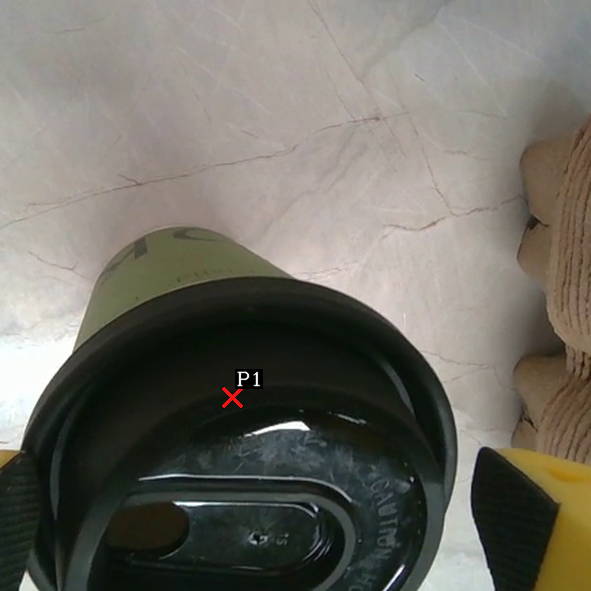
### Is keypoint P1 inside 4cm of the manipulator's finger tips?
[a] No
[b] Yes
b

